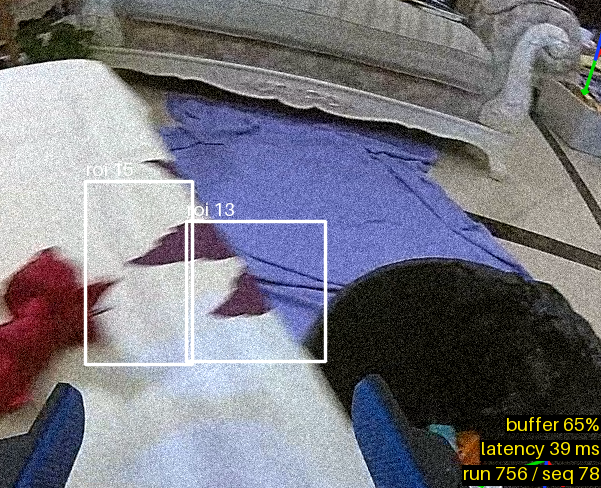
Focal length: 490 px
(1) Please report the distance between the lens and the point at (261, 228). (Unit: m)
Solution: 1.20 meters
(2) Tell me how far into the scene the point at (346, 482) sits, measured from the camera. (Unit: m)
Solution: 0.15 meters
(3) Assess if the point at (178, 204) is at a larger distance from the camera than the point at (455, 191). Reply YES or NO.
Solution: NO
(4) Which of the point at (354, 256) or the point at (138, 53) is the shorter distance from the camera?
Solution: the point at (354, 256)
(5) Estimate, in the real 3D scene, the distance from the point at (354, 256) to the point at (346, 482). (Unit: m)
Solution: 1.06 meters
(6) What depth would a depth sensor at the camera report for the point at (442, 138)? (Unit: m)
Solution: 1.80 meters
